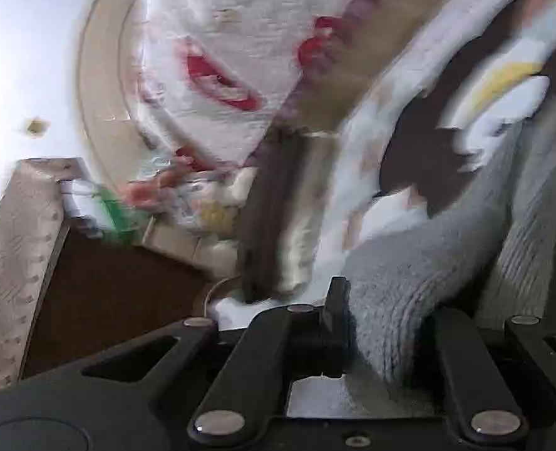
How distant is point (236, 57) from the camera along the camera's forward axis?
0.977 meters

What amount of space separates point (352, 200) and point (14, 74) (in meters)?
1.734

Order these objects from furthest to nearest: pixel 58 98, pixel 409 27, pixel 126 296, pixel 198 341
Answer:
pixel 58 98 > pixel 126 296 > pixel 409 27 > pixel 198 341

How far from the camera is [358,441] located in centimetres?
5.9

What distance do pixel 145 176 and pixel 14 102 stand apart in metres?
0.857

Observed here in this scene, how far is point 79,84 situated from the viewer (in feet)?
5.729

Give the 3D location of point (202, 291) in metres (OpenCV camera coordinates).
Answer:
(-0.210, 0.181, 1.265)

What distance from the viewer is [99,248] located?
117.9cm

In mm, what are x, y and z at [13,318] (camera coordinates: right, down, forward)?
(-673, 241, 1023)

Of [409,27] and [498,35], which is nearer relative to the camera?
[498,35]

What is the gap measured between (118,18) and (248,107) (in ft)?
3.484

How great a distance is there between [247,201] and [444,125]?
60.0 centimetres

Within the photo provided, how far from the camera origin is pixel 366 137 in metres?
0.786

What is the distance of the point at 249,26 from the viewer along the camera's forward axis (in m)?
0.885

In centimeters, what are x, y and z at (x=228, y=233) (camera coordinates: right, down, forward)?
(-13.9, 2.2, 129.3)

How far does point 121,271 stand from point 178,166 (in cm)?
39.2

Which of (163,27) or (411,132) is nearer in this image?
(411,132)

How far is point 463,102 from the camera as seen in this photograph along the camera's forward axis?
47.0 cm

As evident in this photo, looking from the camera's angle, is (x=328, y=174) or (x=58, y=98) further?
(x=58, y=98)

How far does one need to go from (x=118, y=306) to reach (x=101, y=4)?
4.460 ft

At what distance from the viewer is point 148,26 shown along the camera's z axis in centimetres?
106.1

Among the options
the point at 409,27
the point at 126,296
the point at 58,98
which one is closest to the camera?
the point at 409,27

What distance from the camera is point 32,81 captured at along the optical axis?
5.745ft
